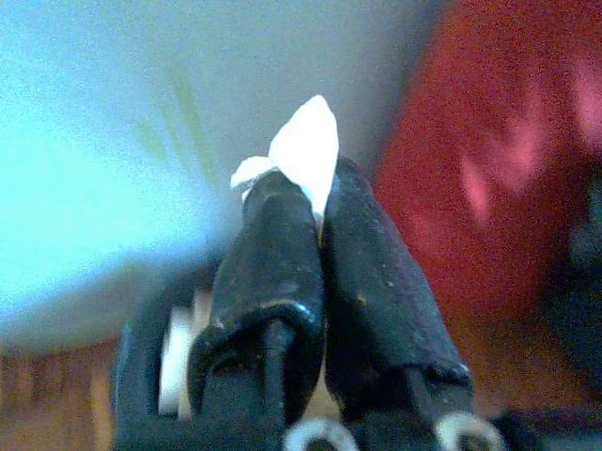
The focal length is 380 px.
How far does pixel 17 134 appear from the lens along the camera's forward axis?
371mm

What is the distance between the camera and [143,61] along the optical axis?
14.09 inches

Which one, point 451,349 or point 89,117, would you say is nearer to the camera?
point 451,349

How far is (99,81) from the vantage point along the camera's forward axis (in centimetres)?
35.7

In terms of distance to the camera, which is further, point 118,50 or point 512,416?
point 118,50

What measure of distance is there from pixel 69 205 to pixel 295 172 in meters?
0.50

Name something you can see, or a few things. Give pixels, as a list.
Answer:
- small white scrap (303, 149)

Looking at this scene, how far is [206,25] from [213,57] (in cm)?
3.7

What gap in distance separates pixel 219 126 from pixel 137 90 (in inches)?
4.34

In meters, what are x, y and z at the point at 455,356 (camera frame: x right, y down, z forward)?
(0.026, 0.023, 0.064)

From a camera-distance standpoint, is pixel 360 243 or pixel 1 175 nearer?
pixel 360 243

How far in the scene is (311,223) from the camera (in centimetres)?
6.3

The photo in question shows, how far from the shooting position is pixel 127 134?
425mm

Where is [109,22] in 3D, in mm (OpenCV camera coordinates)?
(-159, -168, 315)

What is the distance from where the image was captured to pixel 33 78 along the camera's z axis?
0.33 metres

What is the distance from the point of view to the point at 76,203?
0.48 metres

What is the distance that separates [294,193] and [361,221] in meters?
0.01

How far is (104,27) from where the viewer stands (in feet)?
1.04
